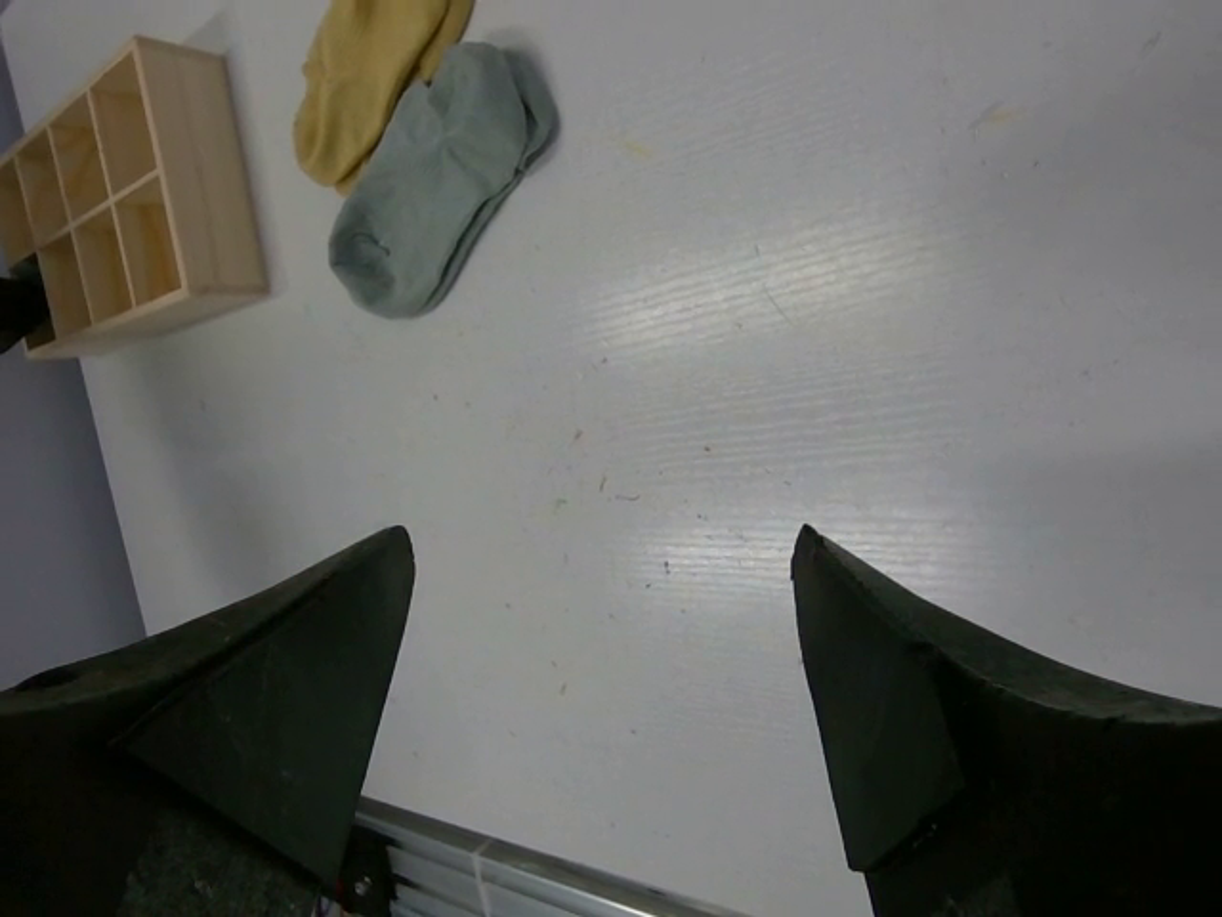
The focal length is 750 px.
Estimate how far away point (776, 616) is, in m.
0.332
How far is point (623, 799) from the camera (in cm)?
40.7
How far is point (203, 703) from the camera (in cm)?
7.7
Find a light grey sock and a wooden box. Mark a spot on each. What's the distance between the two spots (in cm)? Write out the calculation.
Light grey sock: pixel (464, 134), depth ≈ 35.8 cm
Wooden box: pixel (125, 191), depth ≈ 49.5 cm
Difference across the image ≈ 25.8 cm
Depth difference = 49.5 - 35.8 = 13.7 cm
Total distance = √(difference across the image² + depth difference²) = √(25.8² + 13.7²) = 29.2 cm
